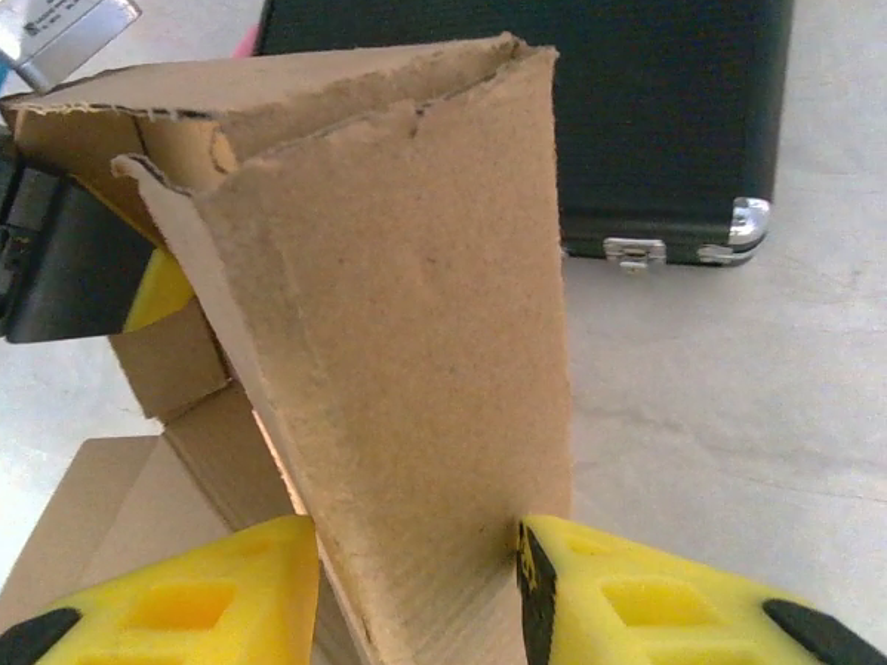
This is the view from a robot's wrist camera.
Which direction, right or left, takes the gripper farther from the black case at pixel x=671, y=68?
Left.
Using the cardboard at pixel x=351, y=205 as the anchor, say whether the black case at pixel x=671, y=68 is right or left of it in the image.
Right.
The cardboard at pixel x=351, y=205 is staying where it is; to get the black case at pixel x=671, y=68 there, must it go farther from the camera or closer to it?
Closer.
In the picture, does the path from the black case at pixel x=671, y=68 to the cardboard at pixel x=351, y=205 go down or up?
Down.
